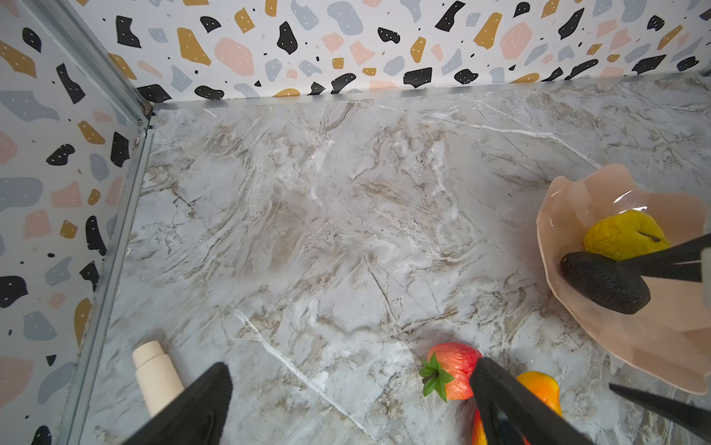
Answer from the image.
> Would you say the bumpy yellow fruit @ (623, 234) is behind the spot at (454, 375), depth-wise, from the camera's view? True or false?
true
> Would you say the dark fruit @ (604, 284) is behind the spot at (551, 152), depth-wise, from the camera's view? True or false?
false
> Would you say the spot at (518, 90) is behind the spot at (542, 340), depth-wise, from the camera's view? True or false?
true
